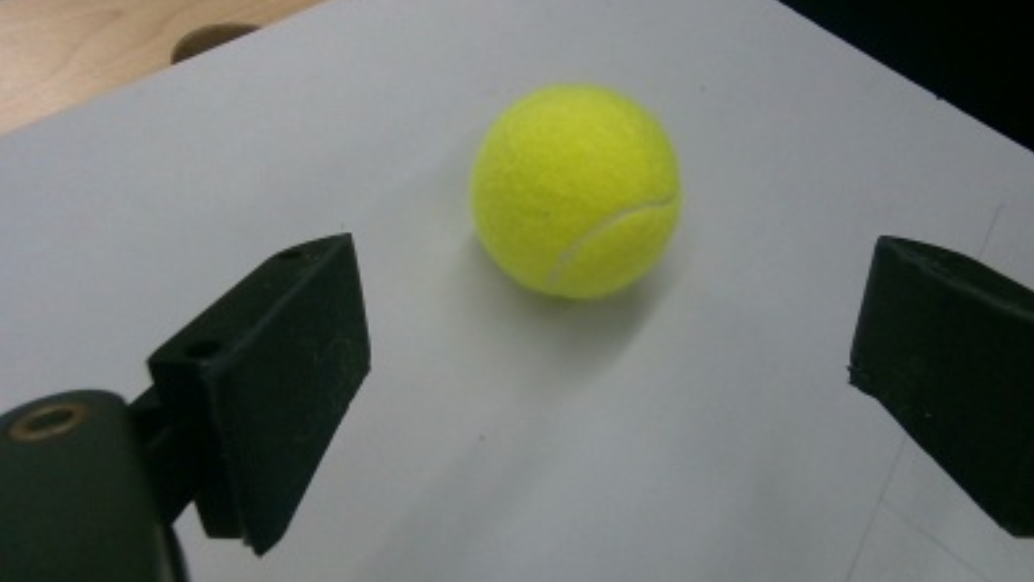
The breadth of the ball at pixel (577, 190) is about 6.2 cm.
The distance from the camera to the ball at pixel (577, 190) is 15.9 cm.
